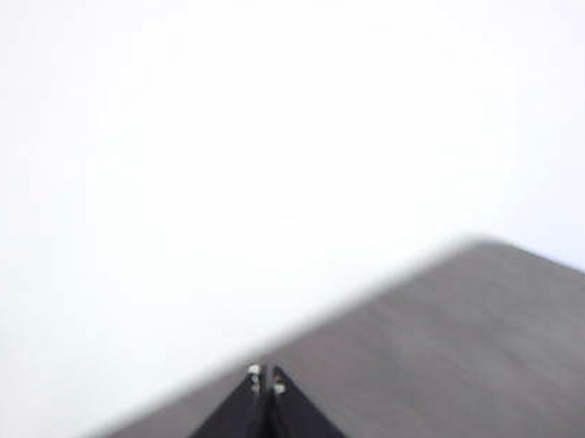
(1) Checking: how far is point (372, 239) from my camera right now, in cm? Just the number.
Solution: 109.0
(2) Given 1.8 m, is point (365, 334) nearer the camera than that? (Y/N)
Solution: Y
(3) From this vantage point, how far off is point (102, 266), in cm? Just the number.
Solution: 79.4
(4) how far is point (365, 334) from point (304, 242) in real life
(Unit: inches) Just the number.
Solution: 7.0
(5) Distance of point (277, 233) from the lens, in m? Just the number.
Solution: 0.958
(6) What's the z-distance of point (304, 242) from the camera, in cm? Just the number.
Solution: 100.0
